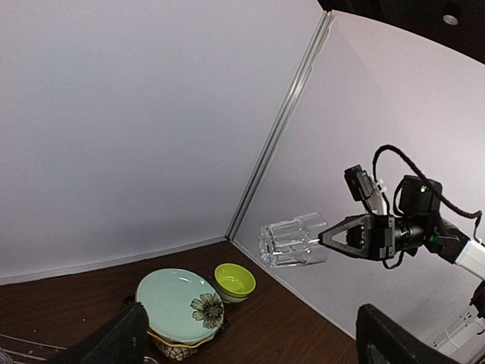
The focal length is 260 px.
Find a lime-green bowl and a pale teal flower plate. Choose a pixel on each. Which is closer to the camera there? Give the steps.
Lime-green bowl: at (235, 280), depth ≈ 68.6 cm
Pale teal flower plate: at (184, 307), depth ≈ 50.8 cm
Compare the depths: 50.8 < 68.6
Answer: pale teal flower plate
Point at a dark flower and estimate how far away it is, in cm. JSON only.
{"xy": [209, 309], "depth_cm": 52.9}
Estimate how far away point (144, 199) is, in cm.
61.4
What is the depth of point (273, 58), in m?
0.704
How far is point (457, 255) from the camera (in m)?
0.326
